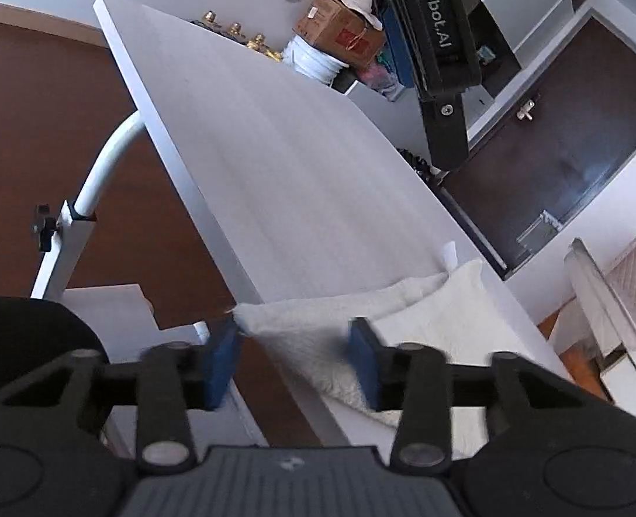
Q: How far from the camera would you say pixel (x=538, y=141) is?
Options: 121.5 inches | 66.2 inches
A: 121.5 inches
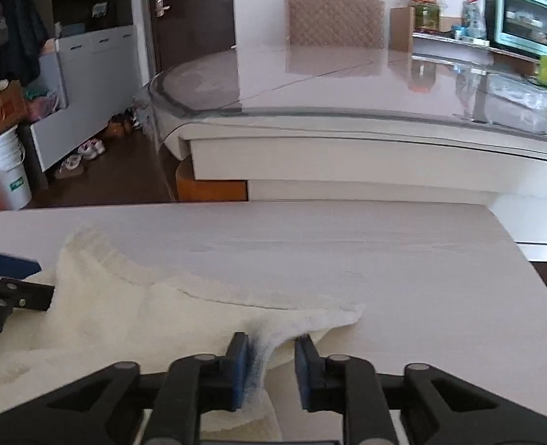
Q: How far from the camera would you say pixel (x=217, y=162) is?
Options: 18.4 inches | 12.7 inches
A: 12.7 inches
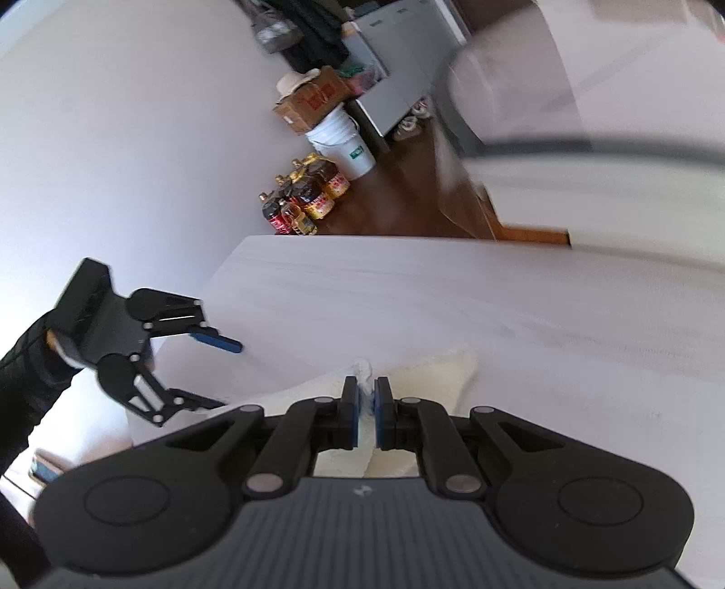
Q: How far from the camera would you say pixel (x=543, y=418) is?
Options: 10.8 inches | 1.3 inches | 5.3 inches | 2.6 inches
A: 5.3 inches
